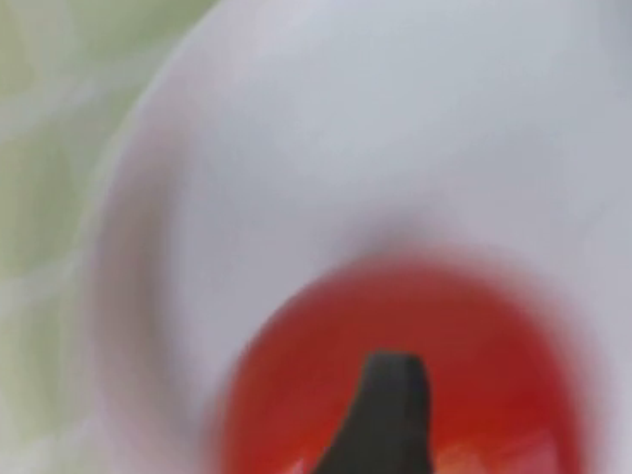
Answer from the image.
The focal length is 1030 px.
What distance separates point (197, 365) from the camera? Approx. 0.263 metres.
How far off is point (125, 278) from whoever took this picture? Approx. 0.254 metres.
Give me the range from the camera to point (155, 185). Approx. 0.253 metres.
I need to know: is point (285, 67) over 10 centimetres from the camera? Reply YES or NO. YES.
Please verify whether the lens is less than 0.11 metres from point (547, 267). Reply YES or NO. NO.
